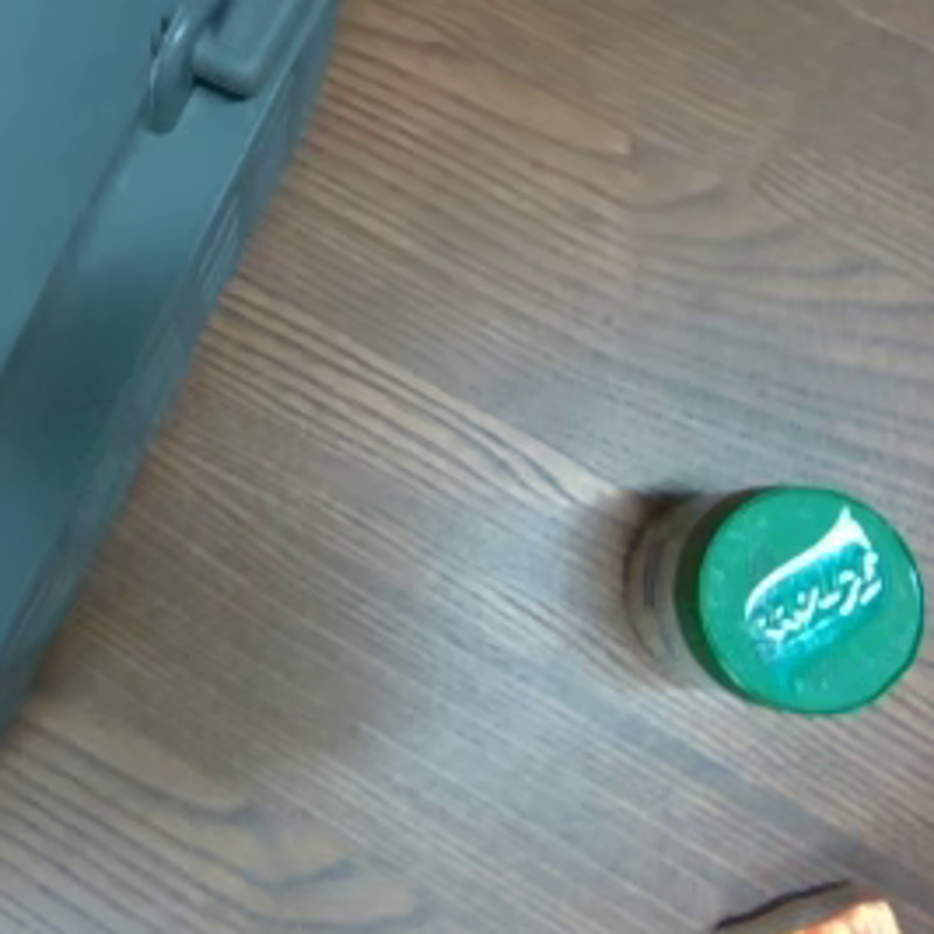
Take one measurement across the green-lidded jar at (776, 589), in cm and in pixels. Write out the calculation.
True span ≈ 6.2 cm
Edges: (776, 487), (776, 708)
Span in the image = 708 - 487 = 221 px
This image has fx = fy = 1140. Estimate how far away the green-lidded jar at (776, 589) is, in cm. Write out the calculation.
Depth = focal length · true span / span in the image = 1140 · 6.2 / 221 = 32.0 cm
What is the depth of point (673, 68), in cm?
44.4
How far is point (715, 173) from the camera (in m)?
0.436
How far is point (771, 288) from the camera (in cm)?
42.8
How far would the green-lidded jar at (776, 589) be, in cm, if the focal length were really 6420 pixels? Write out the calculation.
Depth = focal length · true span / span in the image = 6420 · 6.2 / 221 = 180.1 cm
